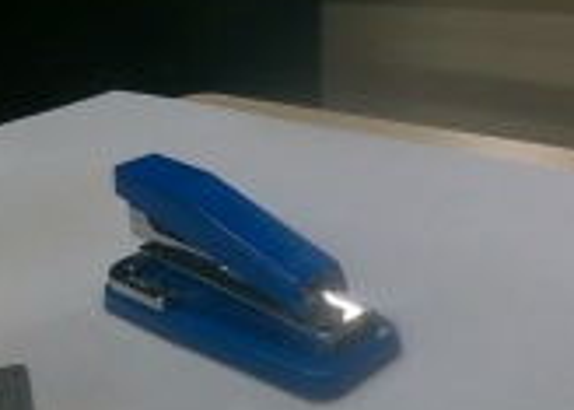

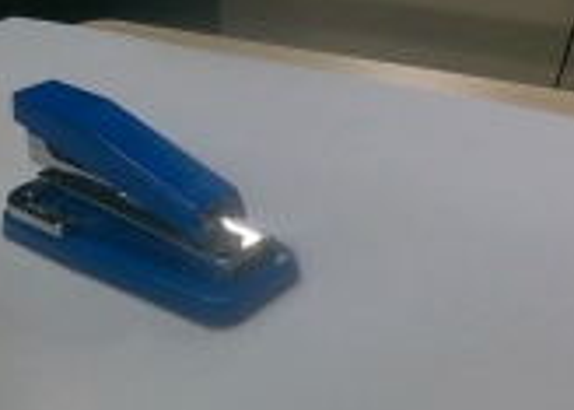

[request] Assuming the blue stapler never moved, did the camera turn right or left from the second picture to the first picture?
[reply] left
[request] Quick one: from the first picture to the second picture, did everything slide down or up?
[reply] up
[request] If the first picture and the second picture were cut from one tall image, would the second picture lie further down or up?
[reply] down
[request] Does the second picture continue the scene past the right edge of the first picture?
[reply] yes
